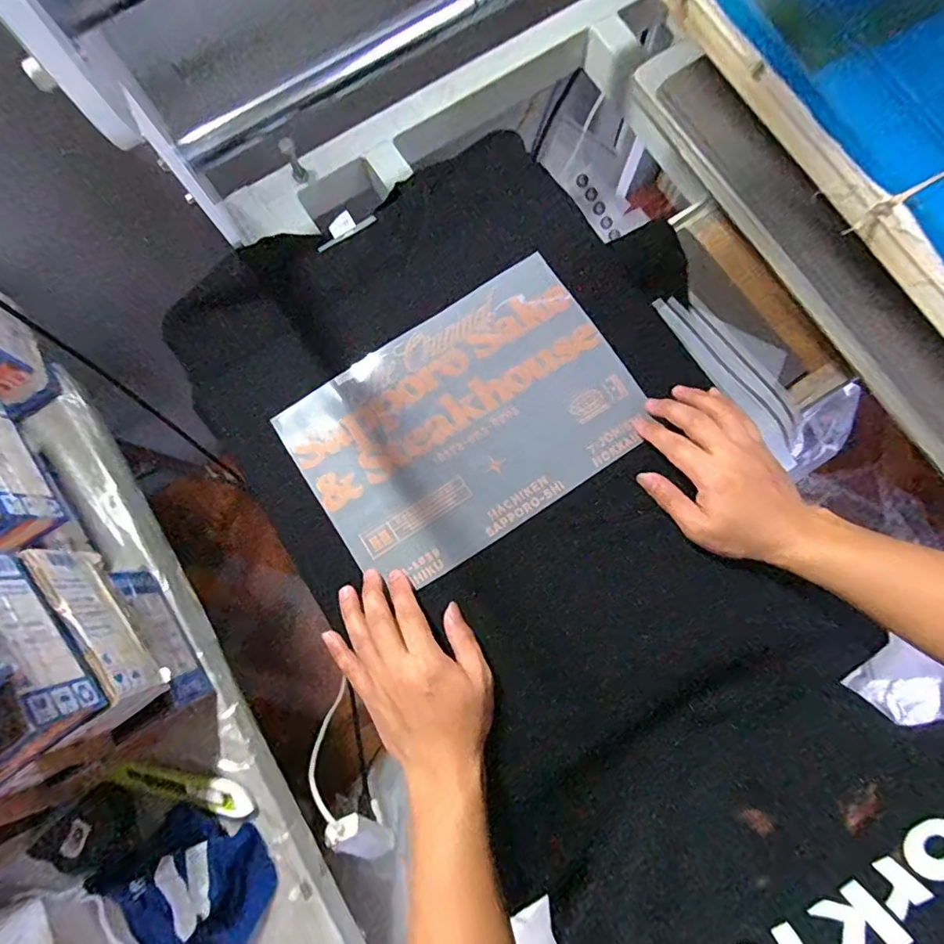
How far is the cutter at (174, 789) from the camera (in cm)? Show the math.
Edge pixels: (115, 768), (255, 811)
True size across the line of sight ≈ 15.1 cm
Apparent size = √((255 − 115)² + (811 − 768)²) = 146 px
Focal length ≈ 520 px
Depth = focal length × true size ÷ apparent size = 520 × 15.1 ÷ 146 = 53.8 cm
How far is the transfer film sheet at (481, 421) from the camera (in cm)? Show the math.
Edge pixels: (328, 517), (604, 336)
True size across the line of sight ≈ 29.7 cm
Apparent size = √((604 − 328)² + (517 − 336)²) = 330 px
Depth = focal length × true size ÷ apparent size = 520 × 29.7 ÷ 330 = 46.8 cm
